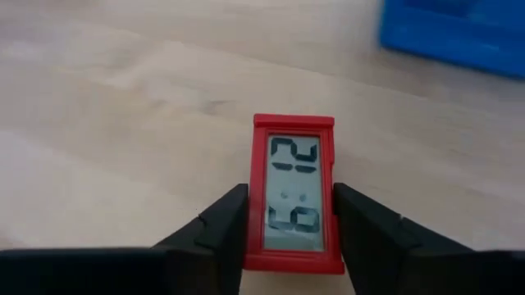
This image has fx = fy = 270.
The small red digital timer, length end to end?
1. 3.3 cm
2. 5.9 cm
2. 5.9 cm
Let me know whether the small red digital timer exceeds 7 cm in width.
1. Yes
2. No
2. No
